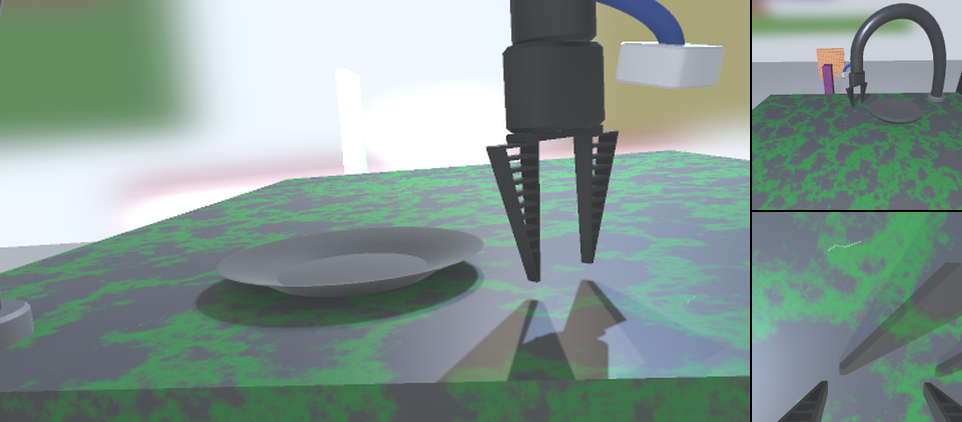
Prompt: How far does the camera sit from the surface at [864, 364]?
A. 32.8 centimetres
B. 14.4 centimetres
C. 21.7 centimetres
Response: B

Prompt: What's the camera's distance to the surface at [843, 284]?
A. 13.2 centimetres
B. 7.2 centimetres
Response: A

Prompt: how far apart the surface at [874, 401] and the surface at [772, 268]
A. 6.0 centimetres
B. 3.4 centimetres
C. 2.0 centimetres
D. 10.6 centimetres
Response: D

